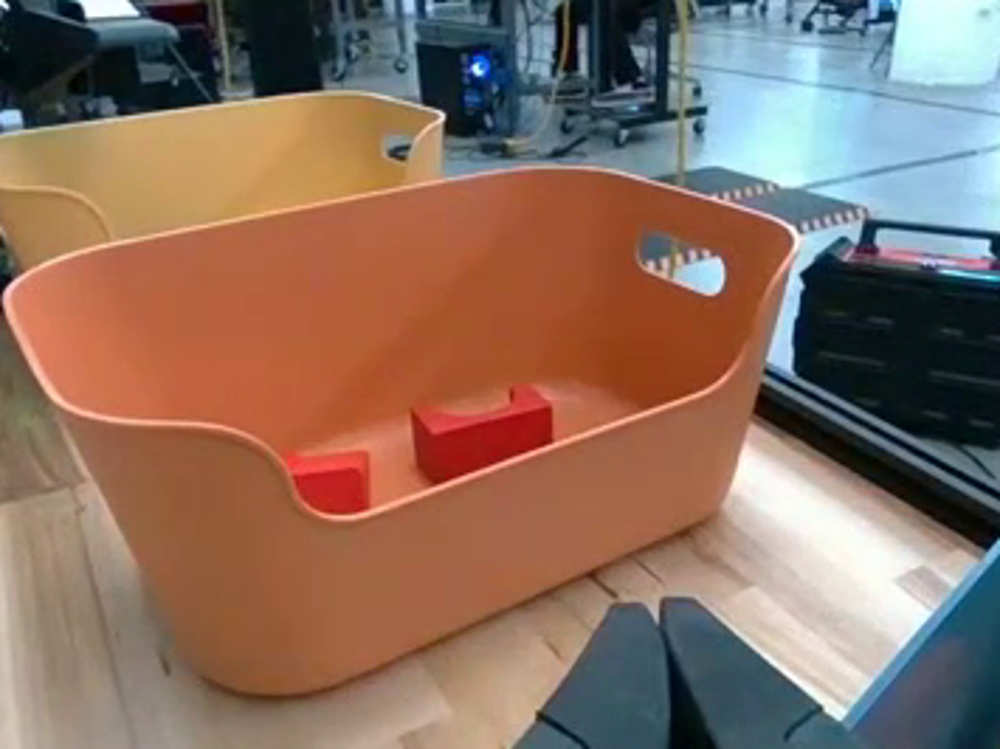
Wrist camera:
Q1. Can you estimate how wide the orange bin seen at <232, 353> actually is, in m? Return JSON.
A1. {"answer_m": 0.234}

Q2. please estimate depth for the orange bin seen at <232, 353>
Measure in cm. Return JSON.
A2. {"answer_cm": 40.8}

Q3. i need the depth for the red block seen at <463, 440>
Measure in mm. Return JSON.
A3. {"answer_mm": 418}

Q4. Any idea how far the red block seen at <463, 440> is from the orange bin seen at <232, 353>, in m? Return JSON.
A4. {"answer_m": 0.110}

